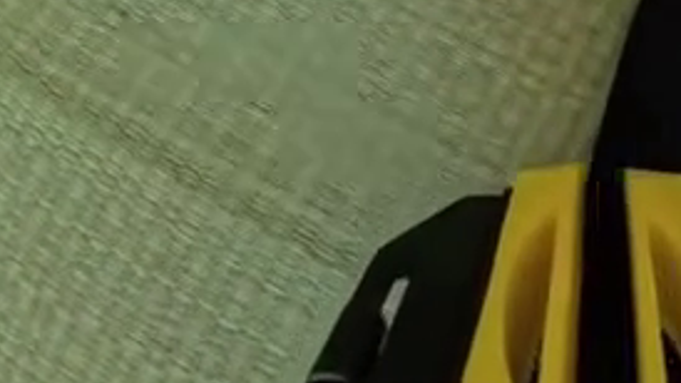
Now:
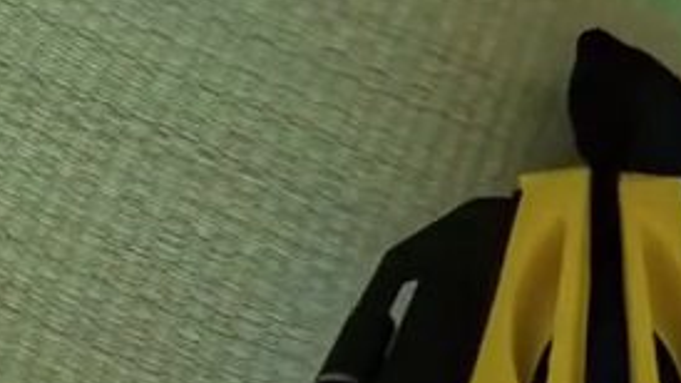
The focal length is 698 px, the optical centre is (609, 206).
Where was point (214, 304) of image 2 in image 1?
[377, 80]
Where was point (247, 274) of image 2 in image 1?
[412, 58]
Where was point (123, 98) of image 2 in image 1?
out of view
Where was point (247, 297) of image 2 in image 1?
[409, 78]
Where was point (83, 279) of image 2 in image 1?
[255, 44]
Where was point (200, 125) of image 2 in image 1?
out of view
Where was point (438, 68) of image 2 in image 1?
out of view
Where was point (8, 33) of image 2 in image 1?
out of view
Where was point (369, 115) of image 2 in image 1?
out of view
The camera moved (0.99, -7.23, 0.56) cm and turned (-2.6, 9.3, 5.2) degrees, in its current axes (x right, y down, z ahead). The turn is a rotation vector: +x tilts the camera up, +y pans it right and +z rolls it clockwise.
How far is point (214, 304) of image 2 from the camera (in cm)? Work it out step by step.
Match in image 1: (377, 80)
Lens distortion: too large to triangulate
Estimated depth ≈ 19.6 cm
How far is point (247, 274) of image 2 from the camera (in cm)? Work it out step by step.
Match in image 1: (412, 58)
Lens distortion: too large to triangulate
Estimated depth ≈ 20.2 cm
